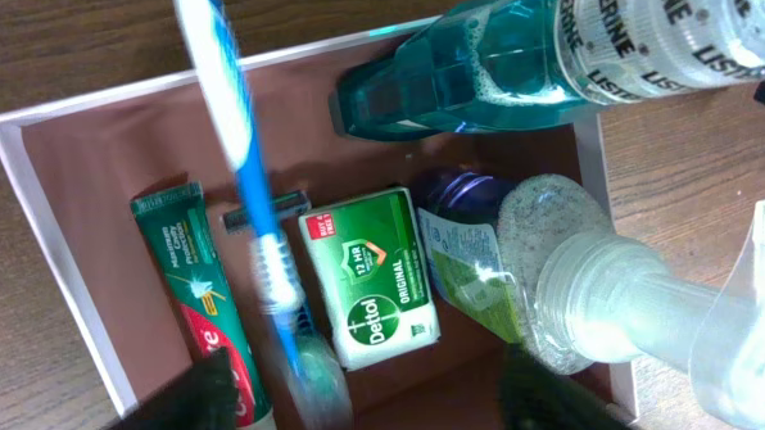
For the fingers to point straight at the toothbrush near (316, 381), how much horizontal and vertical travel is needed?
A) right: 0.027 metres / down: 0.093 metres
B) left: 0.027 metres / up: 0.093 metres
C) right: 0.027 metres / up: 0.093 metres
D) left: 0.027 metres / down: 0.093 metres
D)
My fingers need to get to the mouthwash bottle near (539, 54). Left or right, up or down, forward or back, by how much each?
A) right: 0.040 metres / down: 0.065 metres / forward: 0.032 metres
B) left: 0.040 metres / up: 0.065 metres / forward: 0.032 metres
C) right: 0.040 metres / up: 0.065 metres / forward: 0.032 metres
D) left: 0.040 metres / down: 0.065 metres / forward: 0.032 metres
C)
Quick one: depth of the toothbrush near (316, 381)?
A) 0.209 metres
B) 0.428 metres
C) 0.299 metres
A)
